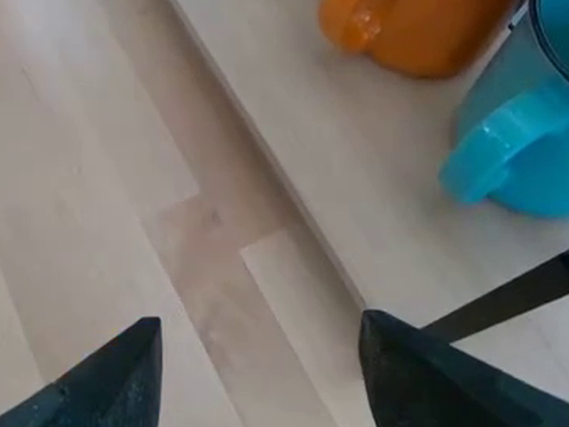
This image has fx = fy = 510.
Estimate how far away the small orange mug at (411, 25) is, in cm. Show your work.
Real size ≈ 10.4 cm
Opposite edges: (322, 25), (502, 25)
Size in pixels = 502 - 322 = 180 px
Depth = focal length · real size / size in pixels = 510 · 10.4 / 180 = 29.5 cm
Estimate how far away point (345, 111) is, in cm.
32.3
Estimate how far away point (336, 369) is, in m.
0.306
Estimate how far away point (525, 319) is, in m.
0.317
